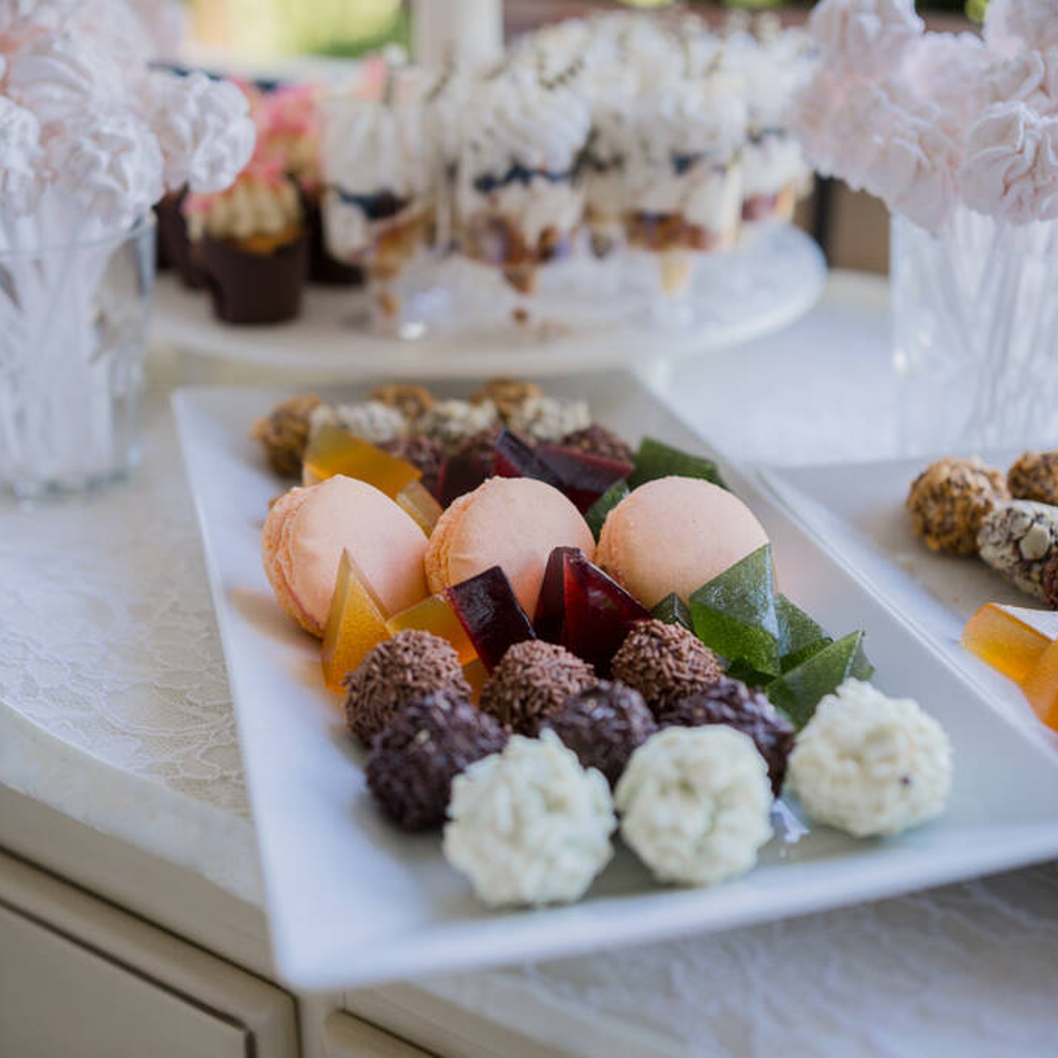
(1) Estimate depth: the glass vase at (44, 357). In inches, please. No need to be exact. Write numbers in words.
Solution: Twenty-four inches.
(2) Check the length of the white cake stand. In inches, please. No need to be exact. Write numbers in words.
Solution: Ten inches.
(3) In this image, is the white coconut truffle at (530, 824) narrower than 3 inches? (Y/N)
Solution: Y.
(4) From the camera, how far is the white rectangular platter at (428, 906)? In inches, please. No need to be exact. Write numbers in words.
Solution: Fifteen inches.
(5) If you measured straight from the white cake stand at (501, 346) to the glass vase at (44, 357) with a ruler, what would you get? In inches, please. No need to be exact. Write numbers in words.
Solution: Seven inches.
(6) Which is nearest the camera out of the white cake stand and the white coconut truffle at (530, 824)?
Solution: The white coconut truffle.
